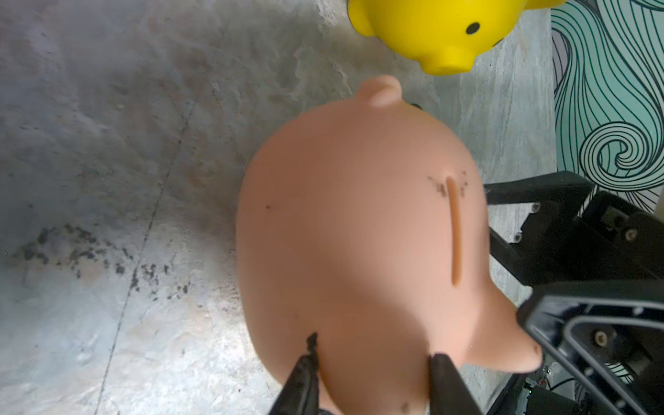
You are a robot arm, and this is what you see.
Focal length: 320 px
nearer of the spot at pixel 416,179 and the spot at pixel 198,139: the spot at pixel 416,179
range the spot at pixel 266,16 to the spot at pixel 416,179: 127 mm
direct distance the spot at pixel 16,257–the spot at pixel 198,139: 70 mm
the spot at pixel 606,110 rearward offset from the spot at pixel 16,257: 397 mm
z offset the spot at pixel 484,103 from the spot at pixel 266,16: 165 mm
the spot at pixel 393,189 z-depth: 95 mm
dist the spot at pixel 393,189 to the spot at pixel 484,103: 301 mm
